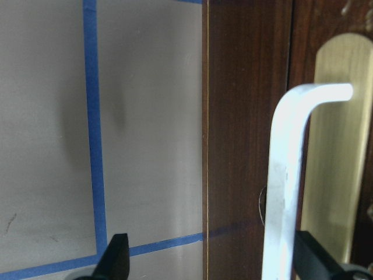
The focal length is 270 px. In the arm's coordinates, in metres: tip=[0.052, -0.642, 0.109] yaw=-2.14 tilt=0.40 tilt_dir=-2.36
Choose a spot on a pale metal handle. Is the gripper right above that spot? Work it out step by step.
Pale metal handle: pixel (285, 175)
Where the gripper would land: (156, 179)
Error right in the picture: about 0.014 m
Error up in the picture: about 0.051 m
Picture right, in the arm's axes = (cos(yaw), sin(yaw)) = (cos(-2.14), sin(-2.14)) = (-0.539, -0.842)
Picture up, in the arm's axes = (-sin(yaw), cos(yaw)) = (0.842, -0.539)
Move = error right * picture right + error up * picture up = 0.014 * (-0.539, -0.842) + 0.051 * (0.842, -0.539) = (0.035, -0.039) m
Goal = tip + move = (0.052, -0.642) + (0.035, -0.039) = (0.087, -0.681) m
Distance to move = sqrt(0.035^2 + (-0.039)^2) = 0.052 m
Lined up (within 0.02 m)? 0.052 >= 0.02, so no
